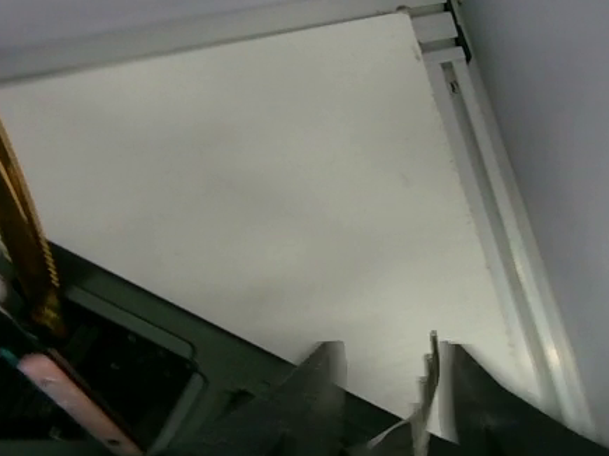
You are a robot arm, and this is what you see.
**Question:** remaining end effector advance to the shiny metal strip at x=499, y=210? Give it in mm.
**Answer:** 203

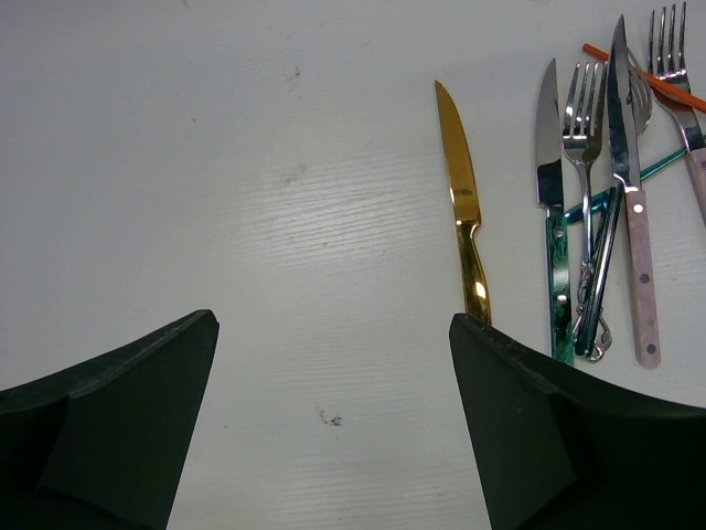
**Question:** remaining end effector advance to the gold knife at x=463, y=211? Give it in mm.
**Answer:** 150

